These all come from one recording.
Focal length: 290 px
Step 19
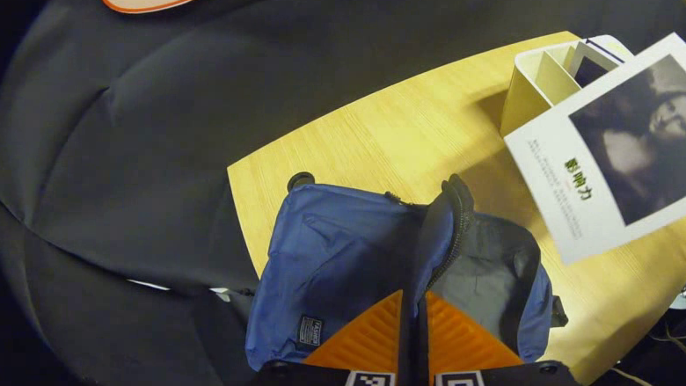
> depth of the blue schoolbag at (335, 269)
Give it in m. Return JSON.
{"answer_m": 0.350}
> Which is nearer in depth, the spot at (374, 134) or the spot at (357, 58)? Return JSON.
{"answer": "spot at (357, 58)"}
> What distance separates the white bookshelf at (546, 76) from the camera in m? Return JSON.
{"answer_m": 0.349}
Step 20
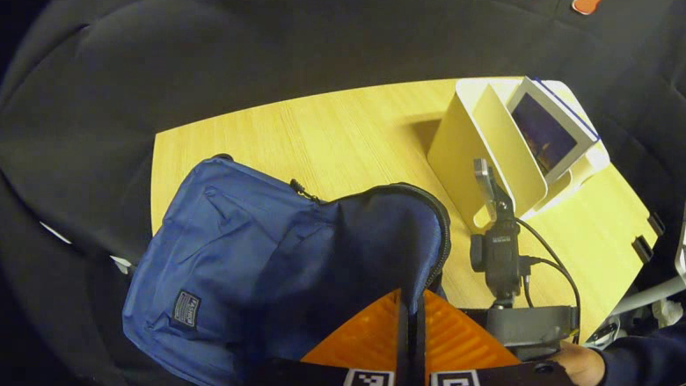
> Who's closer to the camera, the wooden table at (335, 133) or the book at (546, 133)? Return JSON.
{"answer": "book"}
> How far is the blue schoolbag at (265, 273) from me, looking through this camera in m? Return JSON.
{"answer_m": 0.317}
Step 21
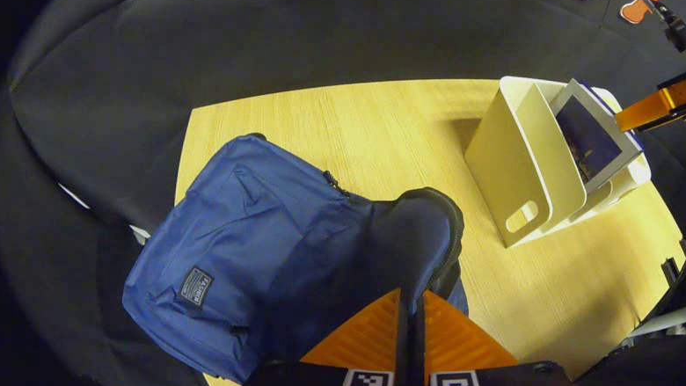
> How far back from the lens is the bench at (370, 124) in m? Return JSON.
{"answer_m": 0.540}
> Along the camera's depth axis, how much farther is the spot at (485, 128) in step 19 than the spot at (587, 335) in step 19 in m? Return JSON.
{"answer_m": 0.227}
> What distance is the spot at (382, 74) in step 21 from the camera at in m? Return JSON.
{"answer_m": 0.564}
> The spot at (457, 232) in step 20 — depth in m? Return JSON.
{"answer_m": 0.463}
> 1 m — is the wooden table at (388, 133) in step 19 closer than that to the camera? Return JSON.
{"answer": true}
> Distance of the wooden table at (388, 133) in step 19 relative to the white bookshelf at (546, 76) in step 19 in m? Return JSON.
{"answer_m": 0.333}
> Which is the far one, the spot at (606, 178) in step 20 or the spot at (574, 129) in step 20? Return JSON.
{"answer": "spot at (606, 178) in step 20"}
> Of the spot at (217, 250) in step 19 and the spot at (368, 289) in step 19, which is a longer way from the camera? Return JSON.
{"answer": "spot at (217, 250) in step 19"}
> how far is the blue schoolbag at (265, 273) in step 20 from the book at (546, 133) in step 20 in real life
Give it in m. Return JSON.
{"answer_m": 0.470}
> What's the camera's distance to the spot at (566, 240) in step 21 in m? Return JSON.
{"answer_m": 0.405}
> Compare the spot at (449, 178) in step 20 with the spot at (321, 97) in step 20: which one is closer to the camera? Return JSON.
{"answer": "spot at (449, 178) in step 20"}
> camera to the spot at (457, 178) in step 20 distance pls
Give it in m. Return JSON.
{"answer_m": 0.457}
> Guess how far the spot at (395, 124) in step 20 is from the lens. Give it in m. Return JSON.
{"answer_m": 0.593}
